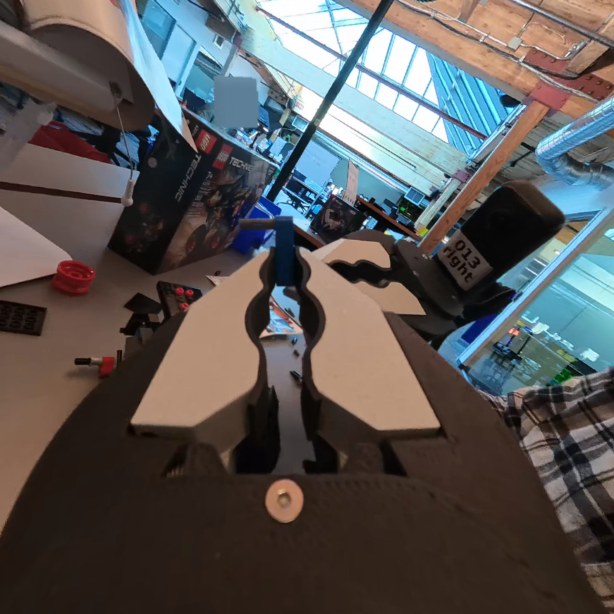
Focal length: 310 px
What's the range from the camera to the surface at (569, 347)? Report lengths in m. 3.684
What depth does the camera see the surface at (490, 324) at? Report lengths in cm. 425.7
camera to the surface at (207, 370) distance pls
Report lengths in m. 0.076
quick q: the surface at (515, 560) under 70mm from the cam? yep
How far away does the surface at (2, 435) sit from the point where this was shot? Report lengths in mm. 169
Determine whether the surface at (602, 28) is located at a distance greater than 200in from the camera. nope
